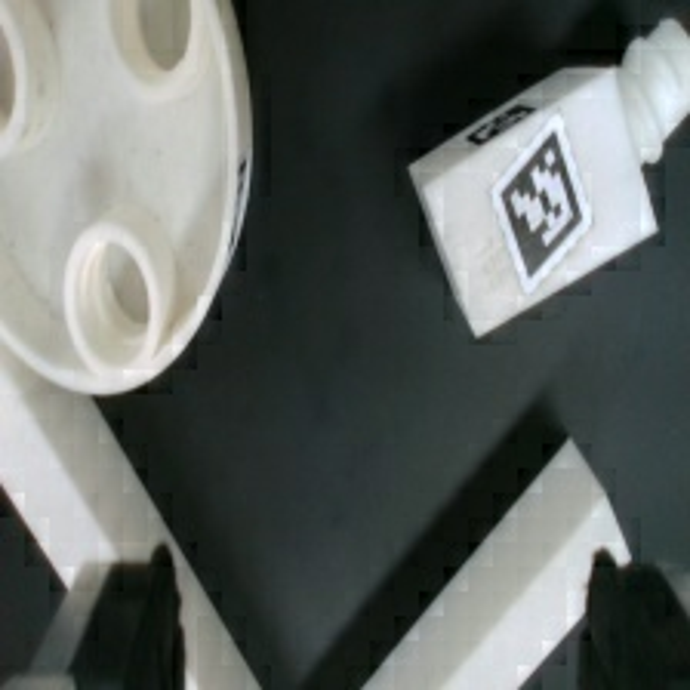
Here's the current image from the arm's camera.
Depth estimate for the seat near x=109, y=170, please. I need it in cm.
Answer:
17.7 centimeters.
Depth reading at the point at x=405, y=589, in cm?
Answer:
22.3 centimeters.
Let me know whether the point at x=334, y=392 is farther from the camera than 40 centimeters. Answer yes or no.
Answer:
No.
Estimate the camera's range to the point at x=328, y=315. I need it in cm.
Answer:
20.1 centimeters.
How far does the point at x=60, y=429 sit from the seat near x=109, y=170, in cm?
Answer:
5.8 centimeters.
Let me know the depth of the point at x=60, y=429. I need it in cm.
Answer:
18.3 centimeters.
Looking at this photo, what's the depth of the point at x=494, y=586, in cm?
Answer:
20.0 centimeters.
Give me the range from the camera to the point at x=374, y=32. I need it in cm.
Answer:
18.3 centimeters.
